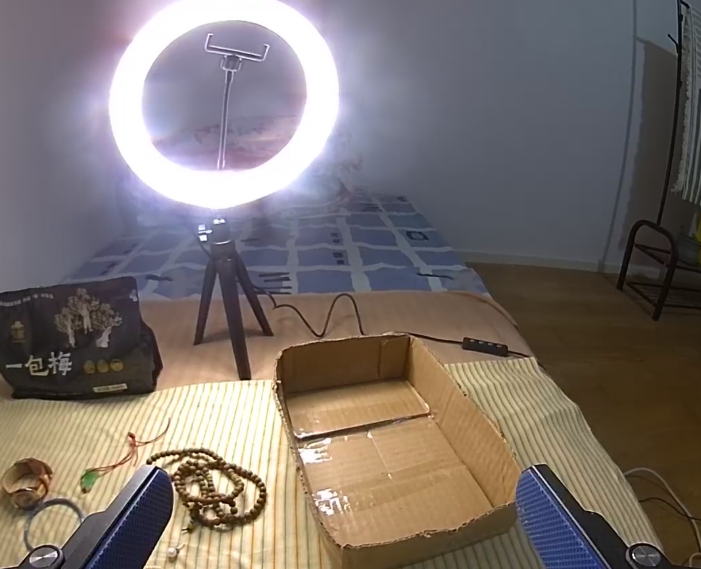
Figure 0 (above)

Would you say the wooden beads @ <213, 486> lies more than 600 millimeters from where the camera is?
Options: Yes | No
No
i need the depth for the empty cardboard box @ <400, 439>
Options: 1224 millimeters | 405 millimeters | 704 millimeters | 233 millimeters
405 millimeters
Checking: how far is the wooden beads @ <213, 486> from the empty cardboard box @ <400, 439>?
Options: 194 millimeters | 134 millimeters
194 millimeters
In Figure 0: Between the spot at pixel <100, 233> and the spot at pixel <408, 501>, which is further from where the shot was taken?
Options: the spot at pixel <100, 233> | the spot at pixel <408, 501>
the spot at pixel <100, 233>
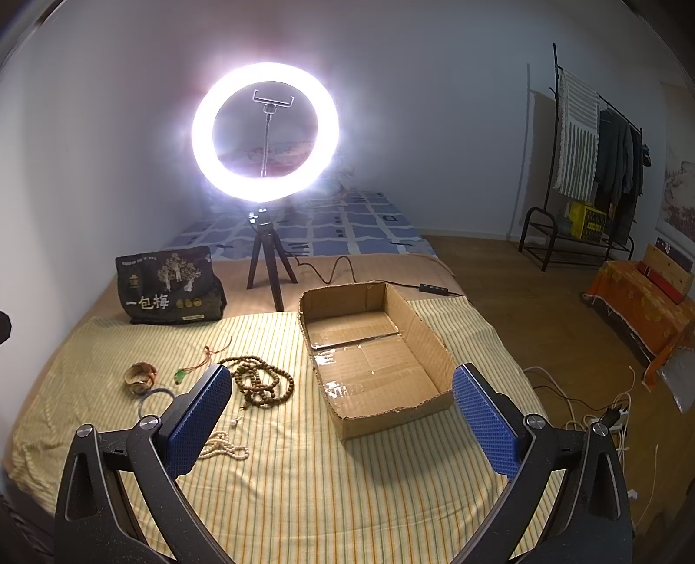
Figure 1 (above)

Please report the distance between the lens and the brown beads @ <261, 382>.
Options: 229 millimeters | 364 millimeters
364 millimeters
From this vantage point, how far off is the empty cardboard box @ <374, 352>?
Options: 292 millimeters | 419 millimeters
419 millimeters
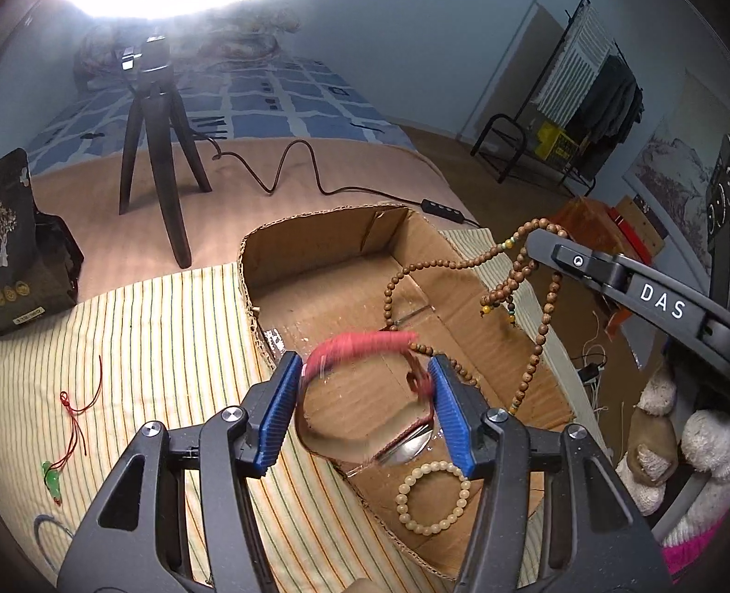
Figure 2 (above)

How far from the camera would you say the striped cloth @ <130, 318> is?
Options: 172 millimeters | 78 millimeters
172 millimeters
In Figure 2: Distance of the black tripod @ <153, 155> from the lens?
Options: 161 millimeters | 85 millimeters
161 millimeters
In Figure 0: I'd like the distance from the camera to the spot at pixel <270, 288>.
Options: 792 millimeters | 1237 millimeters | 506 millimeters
792 millimeters
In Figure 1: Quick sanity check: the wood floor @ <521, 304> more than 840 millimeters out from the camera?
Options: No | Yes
Yes
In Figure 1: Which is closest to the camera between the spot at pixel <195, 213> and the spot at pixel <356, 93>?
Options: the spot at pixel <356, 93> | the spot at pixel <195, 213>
the spot at pixel <195, 213>
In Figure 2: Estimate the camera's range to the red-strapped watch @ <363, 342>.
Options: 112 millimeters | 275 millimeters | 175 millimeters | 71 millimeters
112 millimeters
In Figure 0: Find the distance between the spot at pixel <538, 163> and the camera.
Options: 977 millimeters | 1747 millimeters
1747 millimeters
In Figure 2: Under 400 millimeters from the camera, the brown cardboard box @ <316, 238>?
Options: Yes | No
Yes
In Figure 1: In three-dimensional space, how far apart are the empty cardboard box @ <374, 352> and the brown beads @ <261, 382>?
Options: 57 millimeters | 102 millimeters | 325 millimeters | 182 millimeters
182 millimeters
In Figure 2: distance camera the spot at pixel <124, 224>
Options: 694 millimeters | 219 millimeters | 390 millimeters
219 millimeters
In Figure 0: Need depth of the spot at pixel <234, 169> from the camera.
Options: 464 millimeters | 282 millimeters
464 millimeters
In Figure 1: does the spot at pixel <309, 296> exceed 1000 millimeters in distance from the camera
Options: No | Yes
No
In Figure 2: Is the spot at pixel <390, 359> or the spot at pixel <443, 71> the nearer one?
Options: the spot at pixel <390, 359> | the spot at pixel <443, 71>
the spot at pixel <390, 359>
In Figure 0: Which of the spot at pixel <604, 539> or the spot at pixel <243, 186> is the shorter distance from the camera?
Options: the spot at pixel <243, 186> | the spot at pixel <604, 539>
the spot at pixel <604, 539>
